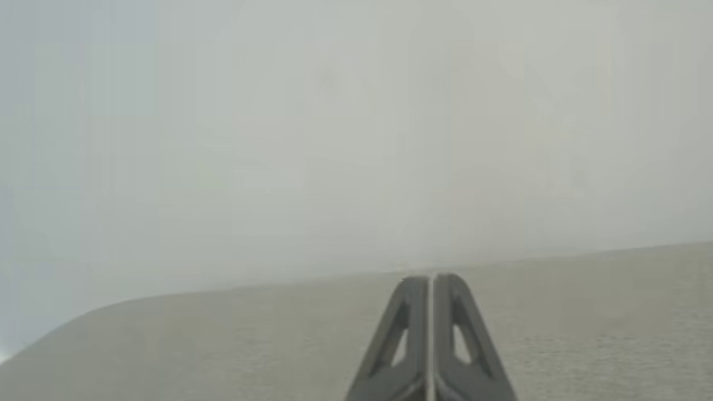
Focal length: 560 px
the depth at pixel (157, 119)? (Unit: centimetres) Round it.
73 cm from the camera.

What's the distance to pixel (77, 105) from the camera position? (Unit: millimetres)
Approximately 779 mm.

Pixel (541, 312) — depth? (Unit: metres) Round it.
The camera is 0.34 m from pixel (541, 312).

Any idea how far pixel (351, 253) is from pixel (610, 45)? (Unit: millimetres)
Approximately 364 mm.

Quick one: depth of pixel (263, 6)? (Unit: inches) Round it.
It's 25 in away.

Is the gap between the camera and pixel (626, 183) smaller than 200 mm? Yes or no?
no

